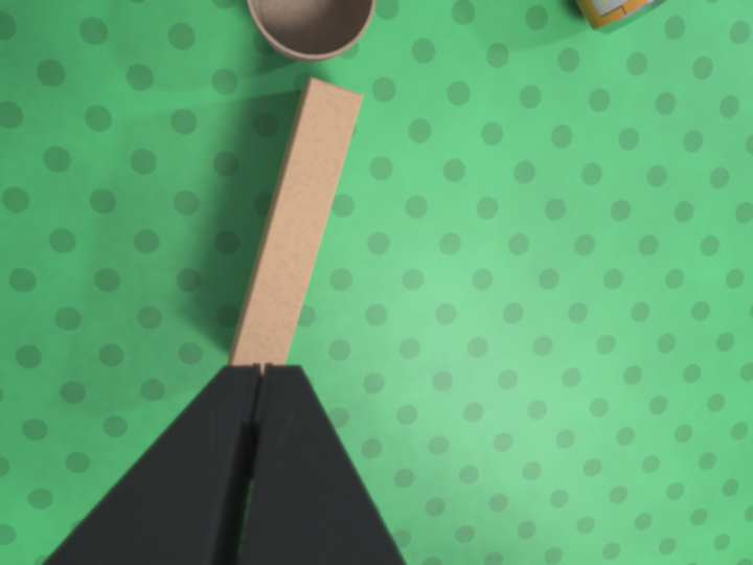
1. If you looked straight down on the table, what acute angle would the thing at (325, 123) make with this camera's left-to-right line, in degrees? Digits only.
73
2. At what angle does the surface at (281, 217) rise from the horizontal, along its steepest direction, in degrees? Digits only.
0
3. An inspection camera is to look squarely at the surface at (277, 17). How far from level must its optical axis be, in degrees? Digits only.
90
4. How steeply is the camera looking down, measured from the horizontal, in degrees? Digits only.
74
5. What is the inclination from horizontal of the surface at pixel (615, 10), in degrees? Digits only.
61
